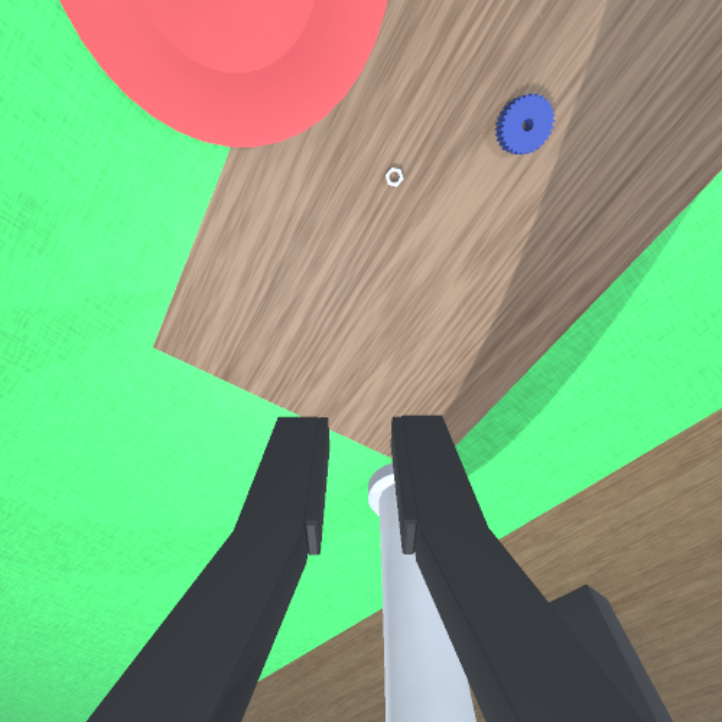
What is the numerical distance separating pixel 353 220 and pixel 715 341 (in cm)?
38.4

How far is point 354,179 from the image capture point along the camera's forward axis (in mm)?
309

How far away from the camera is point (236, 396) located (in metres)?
0.419

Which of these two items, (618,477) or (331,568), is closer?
(331,568)

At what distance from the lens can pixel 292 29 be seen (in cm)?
25.8

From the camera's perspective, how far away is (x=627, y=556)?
67.93 inches

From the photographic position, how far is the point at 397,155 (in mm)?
300

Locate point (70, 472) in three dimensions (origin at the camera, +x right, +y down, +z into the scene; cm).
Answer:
(-36.3, 13.9, 47.8)

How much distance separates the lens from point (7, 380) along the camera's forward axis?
409 mm

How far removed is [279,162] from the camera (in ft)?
0.994

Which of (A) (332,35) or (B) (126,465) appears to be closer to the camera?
(A) (332,35)

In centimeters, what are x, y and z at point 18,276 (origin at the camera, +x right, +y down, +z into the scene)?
(-31.8, -7.9, 35.1)

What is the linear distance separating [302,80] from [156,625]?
2.691 ft

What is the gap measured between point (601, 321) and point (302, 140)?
322mm

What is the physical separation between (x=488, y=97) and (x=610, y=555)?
206.0 cm

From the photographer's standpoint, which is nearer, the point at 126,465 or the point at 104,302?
the point at 104,302

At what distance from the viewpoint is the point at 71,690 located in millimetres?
784

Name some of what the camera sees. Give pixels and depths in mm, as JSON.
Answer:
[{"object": "nut", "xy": [387, 176], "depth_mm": 302}, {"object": "gear", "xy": [532, 119], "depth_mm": 275}, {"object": "plate", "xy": [227, 32], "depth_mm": 259}]
